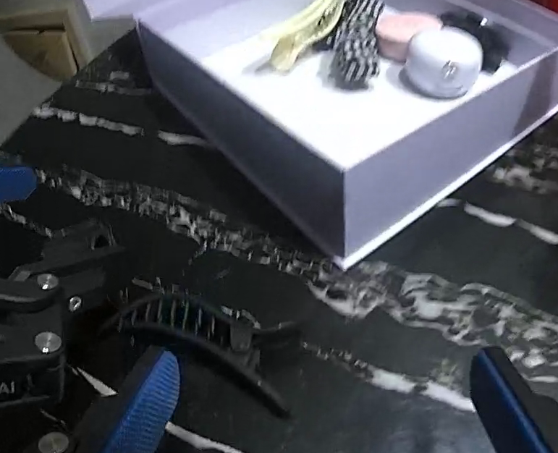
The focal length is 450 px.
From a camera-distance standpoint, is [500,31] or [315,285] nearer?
[315,285]

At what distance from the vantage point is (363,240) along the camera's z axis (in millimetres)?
200

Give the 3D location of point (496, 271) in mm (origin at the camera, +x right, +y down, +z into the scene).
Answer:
(101, 21, 190)

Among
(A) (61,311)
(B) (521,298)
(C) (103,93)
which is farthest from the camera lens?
(C) (103,93)

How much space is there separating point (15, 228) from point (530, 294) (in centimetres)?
29.3

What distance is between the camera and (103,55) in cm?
38.6

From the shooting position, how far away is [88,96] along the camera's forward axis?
33.5cm

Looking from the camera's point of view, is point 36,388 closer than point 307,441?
Yes

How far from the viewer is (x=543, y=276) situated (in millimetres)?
184

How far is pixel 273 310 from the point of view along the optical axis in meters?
0.19

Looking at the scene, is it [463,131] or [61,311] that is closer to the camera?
[61,311]

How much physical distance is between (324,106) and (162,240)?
0.13 m

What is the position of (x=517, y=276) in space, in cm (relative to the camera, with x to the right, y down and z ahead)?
(11.1, 2.3, 18.6)

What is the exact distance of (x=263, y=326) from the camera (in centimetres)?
18.8

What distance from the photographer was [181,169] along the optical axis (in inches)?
10.20

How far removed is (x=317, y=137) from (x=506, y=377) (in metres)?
0.19

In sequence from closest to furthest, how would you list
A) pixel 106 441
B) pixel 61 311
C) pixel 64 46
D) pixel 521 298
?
pixel 106 441 → pixel 61 311 → pixel 521 298 → pixel 64 46

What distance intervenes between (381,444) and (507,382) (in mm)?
76

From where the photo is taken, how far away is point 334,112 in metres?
0.27

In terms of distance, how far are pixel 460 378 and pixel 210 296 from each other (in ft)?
0.38

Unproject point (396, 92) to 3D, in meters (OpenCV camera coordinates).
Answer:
(0.077, -0.089, 0.279)

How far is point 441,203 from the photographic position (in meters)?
0.22

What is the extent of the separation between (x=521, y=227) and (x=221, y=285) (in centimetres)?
15.2
